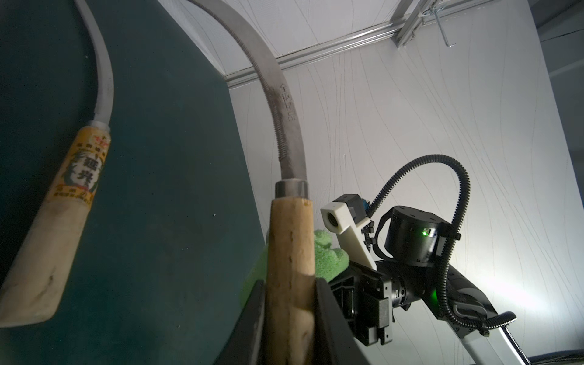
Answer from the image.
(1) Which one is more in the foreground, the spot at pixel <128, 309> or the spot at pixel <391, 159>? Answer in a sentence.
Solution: I'd say the spot at pixel <128, 309>.
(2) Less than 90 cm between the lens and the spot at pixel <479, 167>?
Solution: Yes
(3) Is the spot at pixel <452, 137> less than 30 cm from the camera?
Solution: No
